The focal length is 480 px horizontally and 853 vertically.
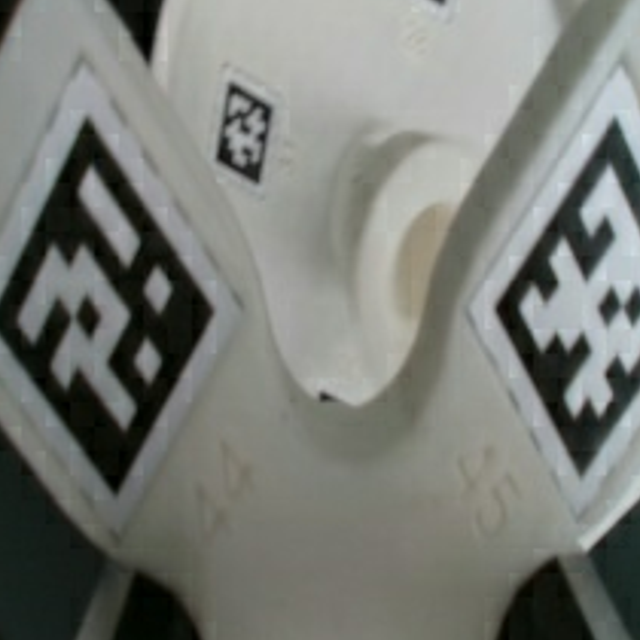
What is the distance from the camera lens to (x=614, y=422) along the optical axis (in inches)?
2.56

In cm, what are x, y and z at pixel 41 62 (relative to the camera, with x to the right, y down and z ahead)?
(-3.2, -1.6, 5.5)

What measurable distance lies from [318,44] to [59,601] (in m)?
0.194

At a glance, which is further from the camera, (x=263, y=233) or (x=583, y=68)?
(x=263, y=233)

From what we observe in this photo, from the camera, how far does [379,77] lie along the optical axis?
21.0cm

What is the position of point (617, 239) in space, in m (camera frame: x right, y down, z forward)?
(0.037, -0.006, 0.061)

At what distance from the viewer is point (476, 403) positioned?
0.064 metres

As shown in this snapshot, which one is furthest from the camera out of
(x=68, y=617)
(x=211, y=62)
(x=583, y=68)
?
(x=68, y=617)

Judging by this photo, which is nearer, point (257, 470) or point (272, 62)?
point (257, 470)

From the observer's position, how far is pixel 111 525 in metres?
0.065

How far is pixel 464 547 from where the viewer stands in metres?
0.068

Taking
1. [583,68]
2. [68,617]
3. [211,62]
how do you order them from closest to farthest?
1. [583,68]
2. [211,62]
3. [68,617]

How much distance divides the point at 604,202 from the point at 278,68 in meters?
0.165

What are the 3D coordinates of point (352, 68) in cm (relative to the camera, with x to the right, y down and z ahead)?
(1.4, -6.1, 20.9)

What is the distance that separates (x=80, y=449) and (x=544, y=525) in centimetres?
6.3

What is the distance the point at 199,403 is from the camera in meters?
0.063

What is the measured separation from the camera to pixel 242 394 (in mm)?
63

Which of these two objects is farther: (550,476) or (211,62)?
(211,62)

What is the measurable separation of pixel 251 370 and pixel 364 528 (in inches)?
0.80

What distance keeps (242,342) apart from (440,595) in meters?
0.035

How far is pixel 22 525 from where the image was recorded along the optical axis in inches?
9.03

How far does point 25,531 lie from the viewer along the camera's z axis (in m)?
0.230

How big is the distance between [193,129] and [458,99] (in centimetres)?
11.6
